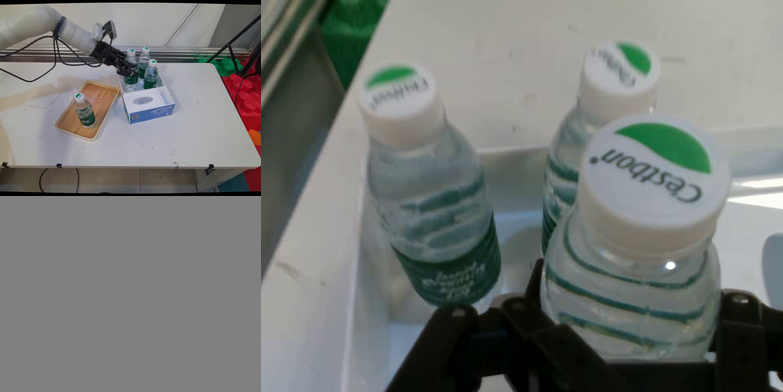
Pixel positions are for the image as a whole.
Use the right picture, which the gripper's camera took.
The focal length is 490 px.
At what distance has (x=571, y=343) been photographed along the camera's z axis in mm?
108

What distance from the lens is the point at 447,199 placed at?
0.23 metres

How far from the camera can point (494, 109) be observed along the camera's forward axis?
44.7 cm

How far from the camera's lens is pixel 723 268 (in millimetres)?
273

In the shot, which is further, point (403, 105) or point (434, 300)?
point (434, 300)

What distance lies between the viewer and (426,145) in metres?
0.20

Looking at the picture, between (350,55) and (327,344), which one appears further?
(350,55)

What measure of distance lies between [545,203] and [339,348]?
17.7cm

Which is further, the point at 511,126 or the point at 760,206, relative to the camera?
the point at 511,126

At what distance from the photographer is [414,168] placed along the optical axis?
209mm

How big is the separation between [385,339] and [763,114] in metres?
0.36

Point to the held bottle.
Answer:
(645, 244)

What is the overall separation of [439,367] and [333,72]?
0.79 meters

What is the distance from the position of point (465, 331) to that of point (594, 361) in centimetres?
3.7

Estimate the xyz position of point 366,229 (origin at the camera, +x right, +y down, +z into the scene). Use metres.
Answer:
(-0.095, 0.020, 0.302)

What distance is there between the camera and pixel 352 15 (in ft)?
2.11

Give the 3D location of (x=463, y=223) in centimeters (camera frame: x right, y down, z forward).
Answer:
(-2.9, 1.4, 24.4)

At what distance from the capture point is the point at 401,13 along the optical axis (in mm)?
527
